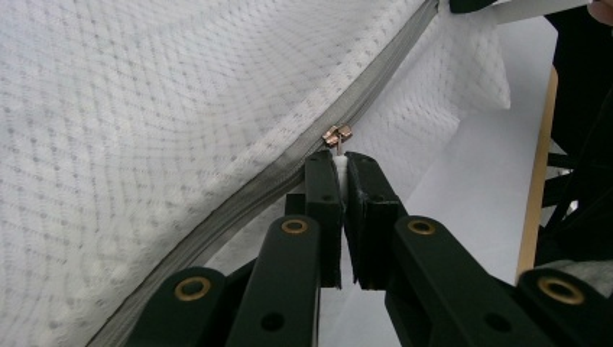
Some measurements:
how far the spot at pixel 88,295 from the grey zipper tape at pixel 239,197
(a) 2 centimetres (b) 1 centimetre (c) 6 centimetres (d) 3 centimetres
c

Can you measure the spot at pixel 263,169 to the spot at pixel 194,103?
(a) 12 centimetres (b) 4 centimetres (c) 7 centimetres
c

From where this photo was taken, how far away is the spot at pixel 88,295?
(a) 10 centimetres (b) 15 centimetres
a

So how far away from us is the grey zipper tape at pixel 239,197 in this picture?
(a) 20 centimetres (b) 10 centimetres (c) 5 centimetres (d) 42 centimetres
b

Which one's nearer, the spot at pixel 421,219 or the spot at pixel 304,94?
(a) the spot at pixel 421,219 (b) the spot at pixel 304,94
a

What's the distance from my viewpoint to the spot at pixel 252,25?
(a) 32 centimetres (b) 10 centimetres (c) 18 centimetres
c

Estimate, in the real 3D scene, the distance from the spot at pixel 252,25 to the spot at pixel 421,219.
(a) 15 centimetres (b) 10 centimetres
a

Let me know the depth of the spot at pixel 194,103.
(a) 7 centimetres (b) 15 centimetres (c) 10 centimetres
b

